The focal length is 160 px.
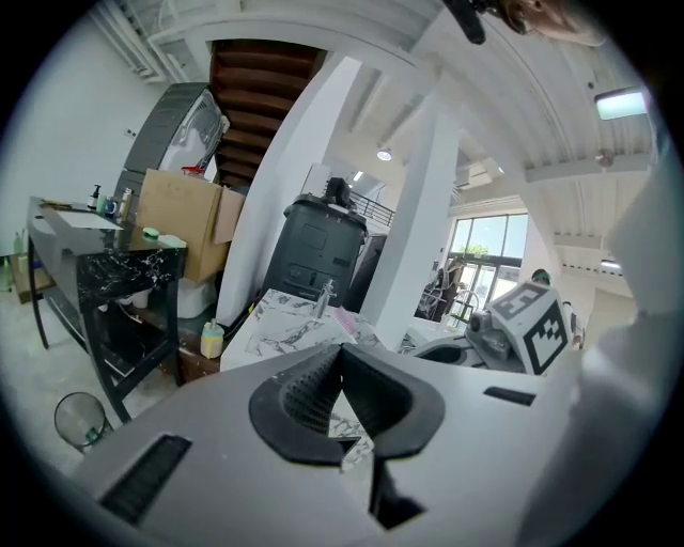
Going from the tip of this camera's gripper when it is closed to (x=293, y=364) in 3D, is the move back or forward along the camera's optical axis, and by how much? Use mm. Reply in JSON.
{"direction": "back", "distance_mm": 32}

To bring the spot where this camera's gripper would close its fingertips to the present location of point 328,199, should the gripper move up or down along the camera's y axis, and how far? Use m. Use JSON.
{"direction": "up", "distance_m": 0.447}

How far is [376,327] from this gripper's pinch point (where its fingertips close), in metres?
0.74

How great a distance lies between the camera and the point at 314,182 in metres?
2.00

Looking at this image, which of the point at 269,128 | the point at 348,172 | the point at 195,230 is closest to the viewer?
the point at 195,230

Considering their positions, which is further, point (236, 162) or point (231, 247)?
point (236, 162)

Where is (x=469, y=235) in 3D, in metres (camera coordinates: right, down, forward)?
(5.075, -1.321, 5.234)

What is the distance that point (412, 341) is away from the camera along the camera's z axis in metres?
0.80

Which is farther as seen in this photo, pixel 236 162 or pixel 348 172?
pixel 348 172

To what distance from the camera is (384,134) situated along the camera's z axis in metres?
4.33

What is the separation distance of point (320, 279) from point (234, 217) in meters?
0.60

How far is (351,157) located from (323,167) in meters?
4.11

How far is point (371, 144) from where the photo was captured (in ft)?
15.87

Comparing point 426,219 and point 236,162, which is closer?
point 426,219

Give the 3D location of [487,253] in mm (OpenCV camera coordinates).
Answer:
(5172, -544, 4450)

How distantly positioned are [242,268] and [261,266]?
0.41 m

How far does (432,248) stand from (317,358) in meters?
0.88

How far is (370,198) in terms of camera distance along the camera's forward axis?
6094mm

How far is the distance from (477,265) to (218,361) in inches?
274.72

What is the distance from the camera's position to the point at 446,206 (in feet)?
2.55

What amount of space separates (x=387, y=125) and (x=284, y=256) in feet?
18.51

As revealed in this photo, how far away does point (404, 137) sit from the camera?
13.486 feet

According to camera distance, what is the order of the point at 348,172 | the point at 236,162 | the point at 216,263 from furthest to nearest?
the point at 348,172, the point at 236,162, the point at 216,263

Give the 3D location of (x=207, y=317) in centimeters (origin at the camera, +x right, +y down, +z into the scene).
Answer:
(-93.9, 34.7, 93.5)

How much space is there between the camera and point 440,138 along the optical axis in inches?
28.35

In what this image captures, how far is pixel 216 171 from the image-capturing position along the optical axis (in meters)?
1.97

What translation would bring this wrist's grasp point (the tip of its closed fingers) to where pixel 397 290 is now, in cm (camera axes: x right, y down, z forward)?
(27.8, 5.1, 66.7)
